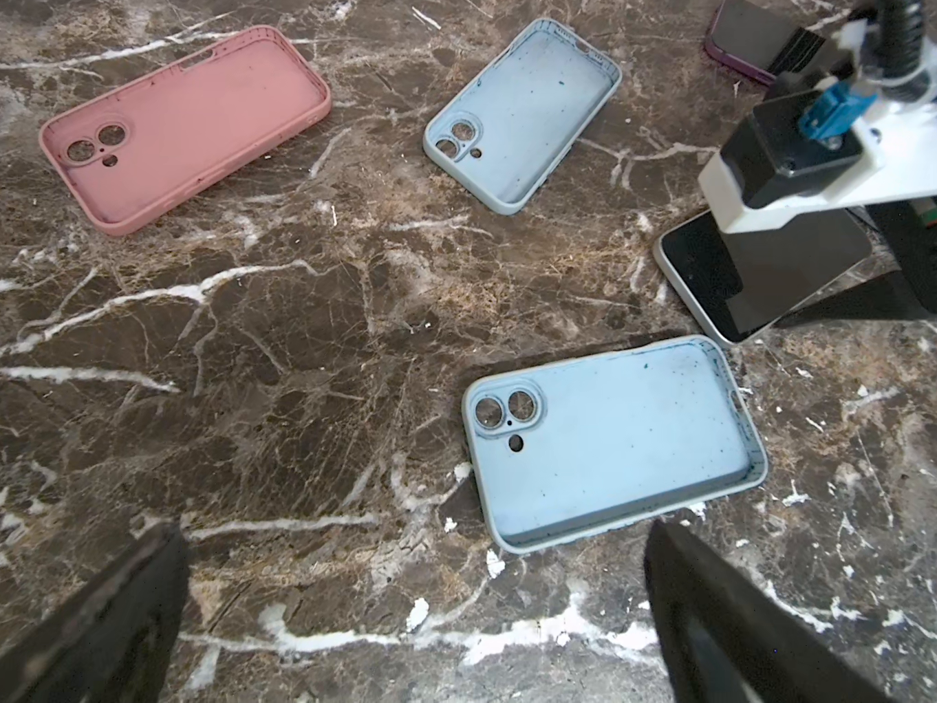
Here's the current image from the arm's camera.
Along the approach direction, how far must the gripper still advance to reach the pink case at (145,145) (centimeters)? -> 20.7 cm
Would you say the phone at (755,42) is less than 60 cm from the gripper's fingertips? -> yep
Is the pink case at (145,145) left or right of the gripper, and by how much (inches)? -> left by 5.9 in
